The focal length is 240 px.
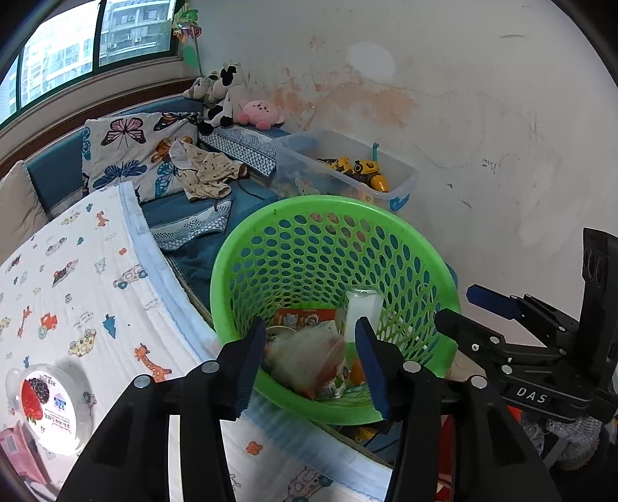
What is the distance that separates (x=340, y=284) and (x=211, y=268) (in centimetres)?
38.6

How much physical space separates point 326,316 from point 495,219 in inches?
26.95

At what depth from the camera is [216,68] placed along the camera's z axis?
951mm

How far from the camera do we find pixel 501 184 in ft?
1.780

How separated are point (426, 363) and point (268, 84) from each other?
48.09 inches

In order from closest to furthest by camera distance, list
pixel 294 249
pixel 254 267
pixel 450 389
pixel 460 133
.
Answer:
pixel 450 389, pixel 254 267, pixel 294 249, pixel 460 133

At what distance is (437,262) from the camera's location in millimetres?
264

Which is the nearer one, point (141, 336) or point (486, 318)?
point (141, 336)

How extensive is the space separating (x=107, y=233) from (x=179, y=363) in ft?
0.812

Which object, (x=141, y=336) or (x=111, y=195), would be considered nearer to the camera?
(x=141, y=336)

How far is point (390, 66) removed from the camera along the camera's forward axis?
56.0cm

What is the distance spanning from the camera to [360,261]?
36.8 centimetres

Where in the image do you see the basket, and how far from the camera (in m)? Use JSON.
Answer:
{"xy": [247, 239], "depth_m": 0.265}

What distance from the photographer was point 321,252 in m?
0.371

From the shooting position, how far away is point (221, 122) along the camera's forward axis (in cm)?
93.1

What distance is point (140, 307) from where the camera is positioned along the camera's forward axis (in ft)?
0.680

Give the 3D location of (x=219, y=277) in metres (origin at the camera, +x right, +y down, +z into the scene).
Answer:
(-0.083, 0.014, 0.214)

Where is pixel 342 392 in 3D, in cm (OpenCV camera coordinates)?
(5.0, 18.7, 30.7)

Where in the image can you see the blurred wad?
(305, 365)
